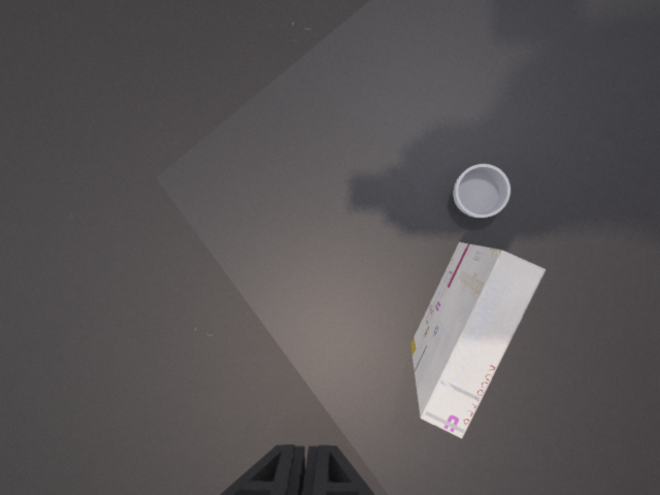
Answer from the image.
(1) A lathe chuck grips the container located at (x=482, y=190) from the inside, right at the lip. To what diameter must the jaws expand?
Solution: 2.8 cm
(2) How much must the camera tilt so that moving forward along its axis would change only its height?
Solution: 8°
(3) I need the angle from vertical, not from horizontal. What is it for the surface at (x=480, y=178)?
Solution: 89°
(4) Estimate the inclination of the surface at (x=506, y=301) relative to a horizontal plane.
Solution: 0°
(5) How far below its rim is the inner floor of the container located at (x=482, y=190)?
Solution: 1.9 cm
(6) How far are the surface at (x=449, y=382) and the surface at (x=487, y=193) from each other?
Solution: 15.4 cm
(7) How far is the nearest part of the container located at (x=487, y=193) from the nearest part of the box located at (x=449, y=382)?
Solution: 1.7 cm
